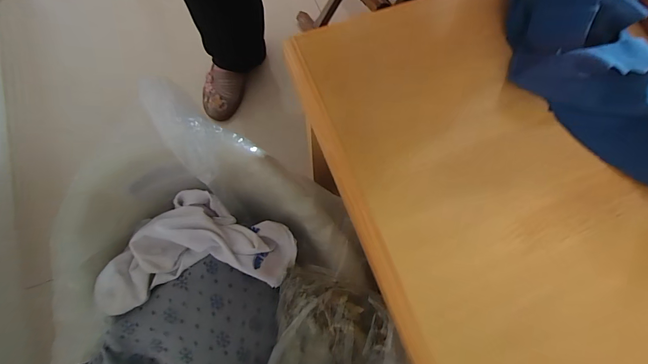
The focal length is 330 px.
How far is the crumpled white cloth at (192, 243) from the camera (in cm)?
36.4
